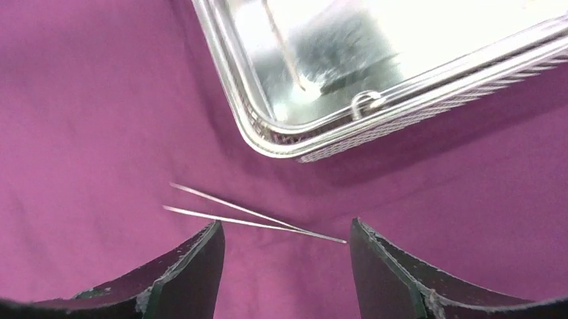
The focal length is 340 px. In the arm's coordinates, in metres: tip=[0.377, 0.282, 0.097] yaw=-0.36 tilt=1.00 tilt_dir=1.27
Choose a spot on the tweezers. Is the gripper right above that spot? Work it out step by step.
Tweezers: pixel (285, 227)
Going straight down, the gripper lands at: (299, 228)
Gap right in the image: about -0.009 m
Gap up in the image: about 0.001 m
Image right, in the arm's axes = (cos(yaw), sin(yaw)) = (cos(-0.36), sin(-0.36)) = (0.936, -0.352)
Image up, in the arm's axes = (-sin(yaw), cos(yaw)) = (0.352, 0.936)
Move = gap right * image right + gap up * image up = -0.009 * (0.936, -0.352) + 0.001 * (0.352, 0.936) = (-0.008, 0.004) m
Goal = tip + move = (0.377, 0.282) + (-0.008, 0.004) = (0.369, 0.286) m
Distance to move = sqrt((-0.008)^2 + 0.004^2) = 0.009 m
Lined up (within 0.02 m)? 0.009 < 0.02, so yes
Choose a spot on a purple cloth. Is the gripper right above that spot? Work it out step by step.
Purple cloth: pixel (95, 120)
Going straight down, the gripper lands at: (299, 228)
Gap right in the image: about -0.157 m
Gap up in the image: about 0.083 m
Image right, in the arm's axes = (cos(yaw), sin(yaw)) = (cos(-0.36), sin(-0.36)) = (0.936, -0.352)
Image up, in the arm's axes = (-sin(yaw), cos(yaw)) = (0.352, 0.936)
Move = gap right * image right + gap up * image up = -0.157 * (0.936, -0.352) + 0.083 * (0.352, 0.936) = (-0.118, 0.133) m
Goal = tip + move = (0.377, 0.282) + (-0.118, 0.133) = (0.259, 0.415) m
Distance to move = sqrt((-0.118)^2 + 0.133^2) = 0.178 m
Lined up (within 0.02 m)? 0.178 >= 0.02, so no
